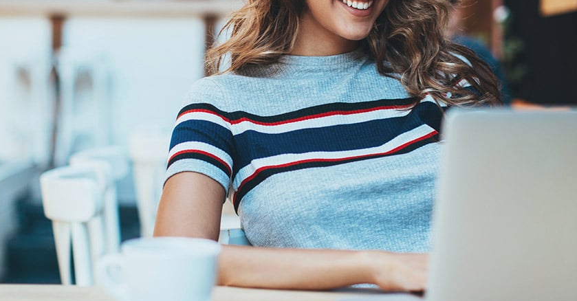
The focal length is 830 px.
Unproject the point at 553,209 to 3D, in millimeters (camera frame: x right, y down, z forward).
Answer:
(211, 47, 662)

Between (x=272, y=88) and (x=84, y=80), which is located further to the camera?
(x=84, y=80)

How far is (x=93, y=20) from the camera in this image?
5.04m

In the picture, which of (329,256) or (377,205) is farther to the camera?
(377,205)

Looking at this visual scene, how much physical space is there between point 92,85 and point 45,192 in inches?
140

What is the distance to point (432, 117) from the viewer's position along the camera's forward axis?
1.46 meters

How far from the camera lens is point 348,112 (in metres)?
1.41

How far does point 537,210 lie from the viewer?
2.16 ft

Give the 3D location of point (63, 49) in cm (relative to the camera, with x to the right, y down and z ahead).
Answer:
(-134, -60, 497)

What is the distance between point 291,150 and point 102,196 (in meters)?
0.40

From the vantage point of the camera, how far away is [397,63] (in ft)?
5.08

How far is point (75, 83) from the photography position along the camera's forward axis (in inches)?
193

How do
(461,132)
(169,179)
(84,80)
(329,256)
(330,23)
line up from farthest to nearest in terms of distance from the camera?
(84,80), (330,23), (169,179), (329,256), (461,132)

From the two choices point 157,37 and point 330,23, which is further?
point 157,37

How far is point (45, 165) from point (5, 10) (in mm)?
994

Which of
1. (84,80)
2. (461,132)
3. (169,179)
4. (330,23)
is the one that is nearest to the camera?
(461,132)

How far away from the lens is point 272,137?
1.34 m

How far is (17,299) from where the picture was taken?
3.00ft

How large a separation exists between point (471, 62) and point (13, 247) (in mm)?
3073

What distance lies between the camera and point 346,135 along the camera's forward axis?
4.49ft

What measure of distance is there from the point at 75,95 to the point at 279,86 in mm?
3698

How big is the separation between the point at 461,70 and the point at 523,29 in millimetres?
4423

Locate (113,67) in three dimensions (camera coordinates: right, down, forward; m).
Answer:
(-1.05, -0.50, 5.04)
